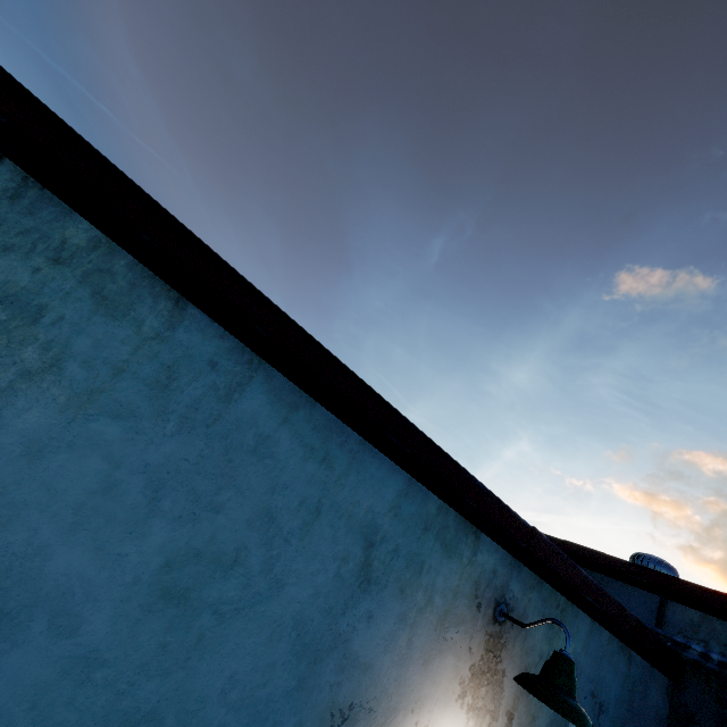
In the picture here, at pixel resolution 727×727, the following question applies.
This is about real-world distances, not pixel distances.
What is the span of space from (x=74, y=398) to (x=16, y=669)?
1.05m

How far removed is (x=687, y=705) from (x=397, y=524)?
423cm

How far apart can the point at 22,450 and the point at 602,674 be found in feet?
15.4

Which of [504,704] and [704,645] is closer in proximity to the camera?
[504,704]

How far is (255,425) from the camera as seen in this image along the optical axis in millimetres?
1943

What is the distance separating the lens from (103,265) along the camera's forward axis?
1.67 meters

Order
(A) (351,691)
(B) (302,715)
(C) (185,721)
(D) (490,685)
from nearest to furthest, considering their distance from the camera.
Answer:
(C) (185,721)
(B) (302,715)
(A) (351,691)
(D) (490,685)

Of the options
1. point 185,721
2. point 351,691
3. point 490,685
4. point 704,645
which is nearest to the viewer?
point 185,721

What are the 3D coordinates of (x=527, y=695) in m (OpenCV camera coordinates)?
(1.26, 2.54, 2.78)

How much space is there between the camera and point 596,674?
3.24m

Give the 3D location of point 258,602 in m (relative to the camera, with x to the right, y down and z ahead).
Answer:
(-0.54, 1.23, 1.87)

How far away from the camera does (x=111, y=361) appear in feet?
5.41

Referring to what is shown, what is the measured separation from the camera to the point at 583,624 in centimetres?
321

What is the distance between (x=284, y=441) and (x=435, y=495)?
1.17 metres

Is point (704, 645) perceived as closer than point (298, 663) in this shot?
No

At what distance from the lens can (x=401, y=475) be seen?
2.39 meters

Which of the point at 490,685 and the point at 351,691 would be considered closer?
the point at 351,691

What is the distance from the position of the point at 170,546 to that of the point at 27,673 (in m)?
0.61

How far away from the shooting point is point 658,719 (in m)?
3.69

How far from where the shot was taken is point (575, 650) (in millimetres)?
3123

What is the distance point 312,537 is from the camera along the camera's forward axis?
204 centimetres

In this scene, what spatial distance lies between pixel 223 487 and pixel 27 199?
1.54m

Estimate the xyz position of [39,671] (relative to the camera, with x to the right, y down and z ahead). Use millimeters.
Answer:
(-1280, 1217, 1435)
